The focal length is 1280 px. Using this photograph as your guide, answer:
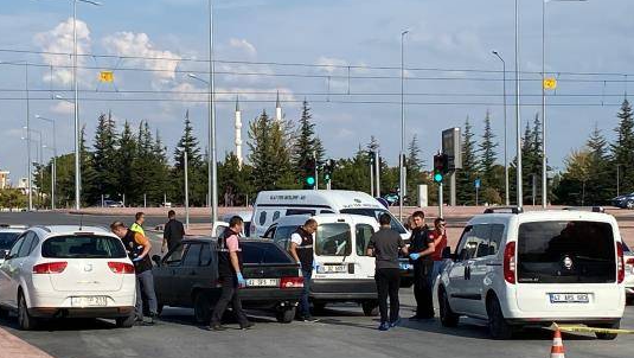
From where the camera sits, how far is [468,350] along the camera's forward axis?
1658 centimetres

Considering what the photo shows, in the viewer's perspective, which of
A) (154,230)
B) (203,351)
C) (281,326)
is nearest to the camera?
(203,351)

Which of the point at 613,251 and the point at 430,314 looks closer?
the point at 613,251

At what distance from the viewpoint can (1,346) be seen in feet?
50.3

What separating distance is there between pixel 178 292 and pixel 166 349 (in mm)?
4476

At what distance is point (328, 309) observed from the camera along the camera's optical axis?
23947mm

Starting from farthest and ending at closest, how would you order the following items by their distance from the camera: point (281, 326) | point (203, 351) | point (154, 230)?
1. point (154, 230)
2. point (281, 326)
3. point (203, 351)

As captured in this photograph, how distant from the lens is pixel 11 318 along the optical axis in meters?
21.4

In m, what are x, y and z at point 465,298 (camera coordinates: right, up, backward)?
(2.22, -1.79, -19.14)

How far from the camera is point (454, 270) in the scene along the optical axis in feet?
64.4

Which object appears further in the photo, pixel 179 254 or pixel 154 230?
pixel 154 230

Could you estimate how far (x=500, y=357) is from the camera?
15.8 meters

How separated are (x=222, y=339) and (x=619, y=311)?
5.58 m

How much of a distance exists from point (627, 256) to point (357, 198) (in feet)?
34.3

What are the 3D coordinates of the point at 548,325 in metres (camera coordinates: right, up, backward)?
(3.20, -2.03, -17.70)

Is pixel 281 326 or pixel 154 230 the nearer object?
pixel 281 326

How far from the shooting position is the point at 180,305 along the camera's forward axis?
834 inches

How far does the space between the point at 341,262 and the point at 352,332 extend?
2.97m

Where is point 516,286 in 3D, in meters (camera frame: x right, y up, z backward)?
(2.74, -1.48, -17.63)

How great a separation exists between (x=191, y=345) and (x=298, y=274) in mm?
3416

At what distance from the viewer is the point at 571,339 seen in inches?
725

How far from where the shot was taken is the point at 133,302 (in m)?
19.2

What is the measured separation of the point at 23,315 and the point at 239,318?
10.8 ft
